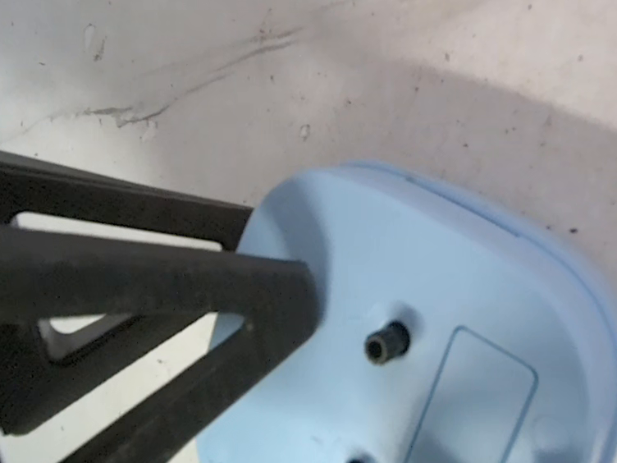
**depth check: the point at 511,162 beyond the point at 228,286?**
Yes

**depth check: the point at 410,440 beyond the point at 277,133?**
No

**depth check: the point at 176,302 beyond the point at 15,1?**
No

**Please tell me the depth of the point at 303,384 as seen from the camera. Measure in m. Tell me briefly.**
Somewhere near 0.12 meters.

